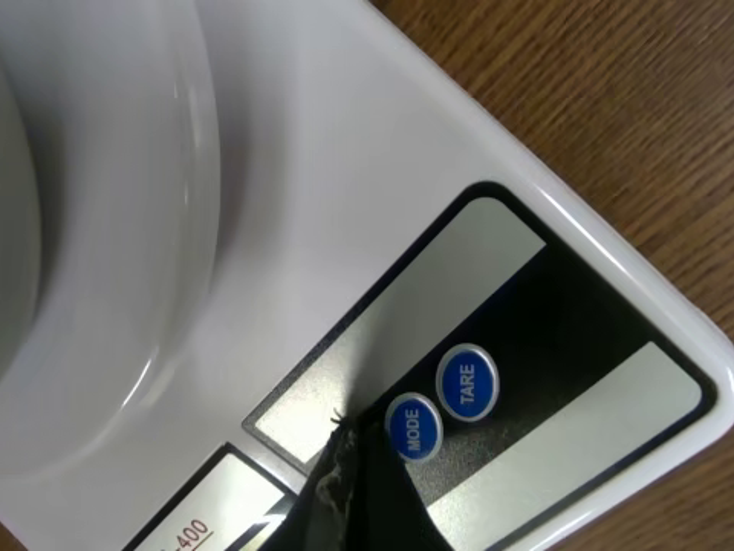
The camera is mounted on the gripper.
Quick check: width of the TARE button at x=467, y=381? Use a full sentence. A grasp on the TARE button at x=467, y=381 requires a jaw opening of about 1.1 centimetres.
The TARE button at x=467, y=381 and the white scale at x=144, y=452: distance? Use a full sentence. Measured point to point, the TARE button at x=467, y=381 and the white scale at x=144, y=452 are 7.2 centimetres apart.
